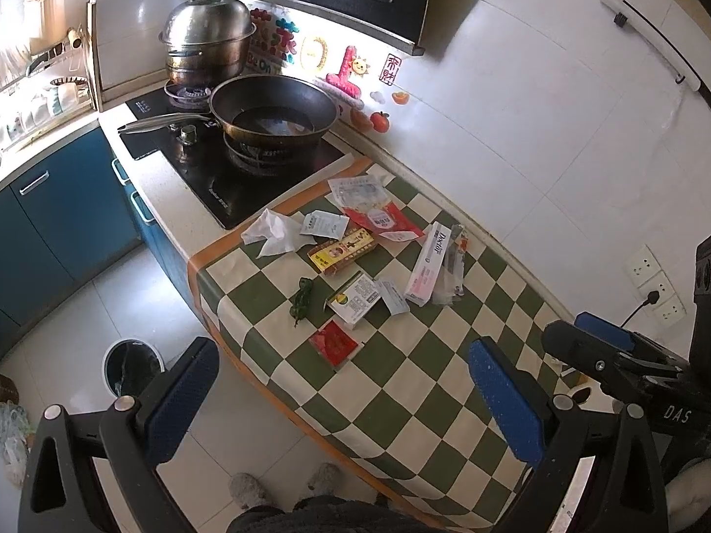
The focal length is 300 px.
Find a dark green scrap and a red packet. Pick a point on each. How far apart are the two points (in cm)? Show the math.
Dark green scrap: at (302, 297), depth ≈ 52.4 cm
Red packet: at (334, 342), depth ≈ 50.0 cm
Offset across the image ≈ 9.6 cm
Depth offset = 52.4 − 50.0 = 2.4 cm
Total distance = √(offset across the image² + depth offset²) = √(9.6² + 2.4²) = 9.9 cm
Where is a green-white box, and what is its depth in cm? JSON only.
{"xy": [356, 300], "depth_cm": 54.7}
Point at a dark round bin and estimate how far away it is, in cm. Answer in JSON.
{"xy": [132, 366], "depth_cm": 84.0}
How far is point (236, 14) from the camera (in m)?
0.610
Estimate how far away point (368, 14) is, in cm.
50.5
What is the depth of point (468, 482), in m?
0.393
